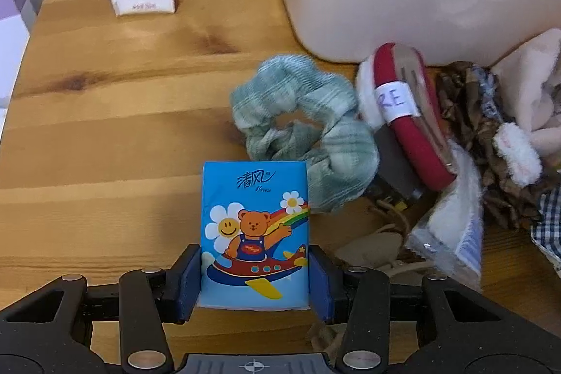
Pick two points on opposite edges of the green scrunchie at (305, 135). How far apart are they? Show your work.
Physical span ≈ 7.9 cm
Opposite edges: (249, 79), (372, 179)
Span in pixels = √((372 − 249)² + (179 − 79)²) = 159 px
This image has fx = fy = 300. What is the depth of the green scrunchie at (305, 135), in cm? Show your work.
Depth = focal length × physical span ÷ span in pixels = 300 × 7.9 ÷ 159 = 14.9 cm
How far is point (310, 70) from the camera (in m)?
0.14
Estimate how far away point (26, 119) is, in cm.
18.1
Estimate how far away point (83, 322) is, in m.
0.07
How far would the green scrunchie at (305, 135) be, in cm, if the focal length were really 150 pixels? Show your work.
Depth = focal length × physical span ÷ span in pixels = 150 × 7.9 ÷ 159 = 7.5 cm
